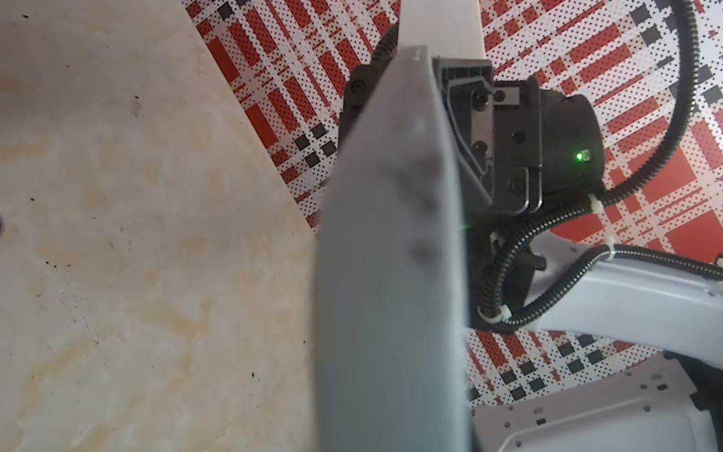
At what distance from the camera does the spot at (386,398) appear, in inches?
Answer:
2.5 inches.
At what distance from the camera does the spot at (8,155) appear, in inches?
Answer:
13.7 inches.
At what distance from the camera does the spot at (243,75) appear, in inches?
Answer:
28.3 inches.
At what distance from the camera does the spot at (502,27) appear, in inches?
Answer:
23.6 inches.
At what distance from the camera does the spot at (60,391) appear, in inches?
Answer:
12.6 inches.
